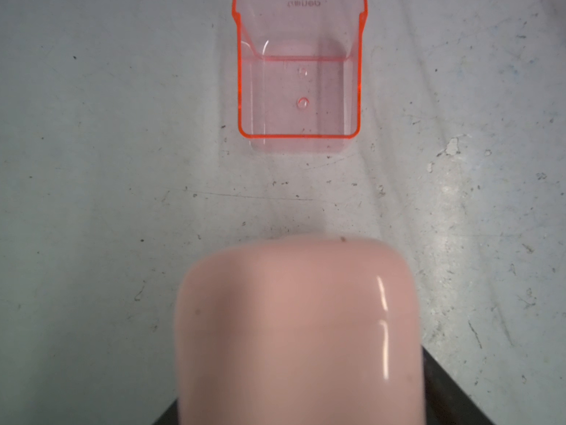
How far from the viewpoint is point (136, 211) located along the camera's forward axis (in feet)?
0.435

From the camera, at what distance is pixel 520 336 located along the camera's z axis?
0.353ft

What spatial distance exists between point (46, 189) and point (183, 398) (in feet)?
0.422

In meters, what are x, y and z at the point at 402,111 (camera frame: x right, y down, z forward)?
(0.061, -0.048, 0.119)

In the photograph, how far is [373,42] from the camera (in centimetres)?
12.2

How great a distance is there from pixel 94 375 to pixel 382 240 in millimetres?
154

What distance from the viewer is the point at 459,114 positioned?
11.6 centimetres

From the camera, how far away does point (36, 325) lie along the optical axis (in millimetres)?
136

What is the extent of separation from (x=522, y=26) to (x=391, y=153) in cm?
9.4

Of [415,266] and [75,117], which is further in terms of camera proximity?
[75,117]

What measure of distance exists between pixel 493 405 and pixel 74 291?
212 millimetres

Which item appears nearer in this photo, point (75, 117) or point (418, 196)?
point (418, 196)

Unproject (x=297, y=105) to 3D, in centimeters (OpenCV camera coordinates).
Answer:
(0.8, -5.1, 12.5)

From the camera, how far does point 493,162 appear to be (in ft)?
0.369

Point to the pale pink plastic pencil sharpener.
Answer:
[298, 332]

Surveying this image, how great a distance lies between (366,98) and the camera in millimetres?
121

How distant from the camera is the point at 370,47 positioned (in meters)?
0.122
